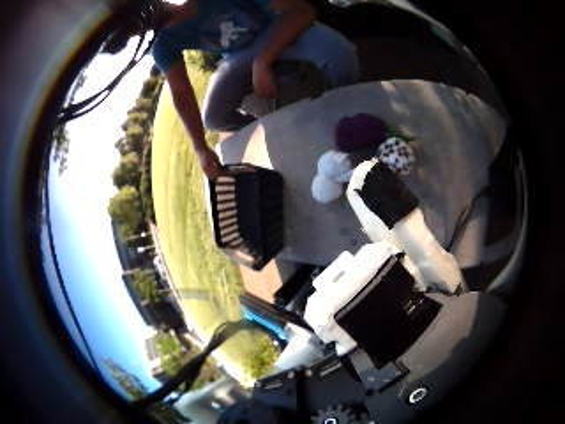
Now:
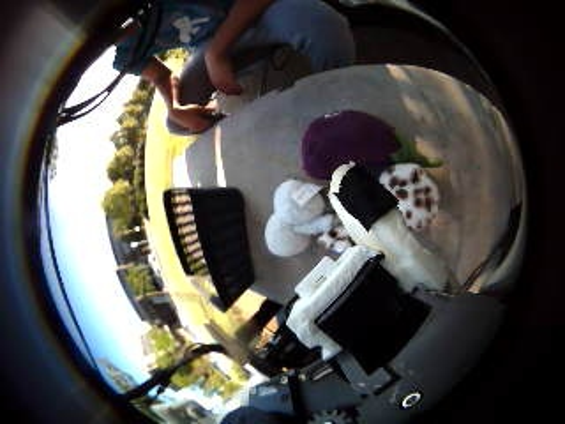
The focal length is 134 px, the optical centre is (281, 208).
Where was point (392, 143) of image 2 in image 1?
[384, 128]
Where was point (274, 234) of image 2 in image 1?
[320, 183]
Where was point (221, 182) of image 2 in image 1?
[264, 164]
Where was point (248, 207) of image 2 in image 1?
[286, 183]
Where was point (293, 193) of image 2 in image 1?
[334, 155]
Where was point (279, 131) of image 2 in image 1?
[314, 125]
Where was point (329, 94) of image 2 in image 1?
[346, 102]
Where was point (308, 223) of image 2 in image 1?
[343, 173]
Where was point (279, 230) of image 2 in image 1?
[324, 181]
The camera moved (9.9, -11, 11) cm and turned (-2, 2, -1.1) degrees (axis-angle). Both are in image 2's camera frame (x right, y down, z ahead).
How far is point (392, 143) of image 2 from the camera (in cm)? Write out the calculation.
In image 1: (384, 128)
Lens distortion: too large to triangulate
Depth ≈ 11.9 cm
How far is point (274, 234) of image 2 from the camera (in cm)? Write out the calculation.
In image 1: (320, 183)
Lens distortion: small
Without the rotation = (320, 183) rotated by (2, -2, 1.1) degrees = (316, 179)
Disparity in y = 179 − 234 = -55 px
Pixels from centre = 179 − 208 = -29 px
Depth = (focal length × move down − pixels from centre × move ahead) / disparity = (134 × (-11) − (-29) × 11) / (-55) = (-1474 − (-319)) / (-55) = -1155 / (-55) = 21.0 cm
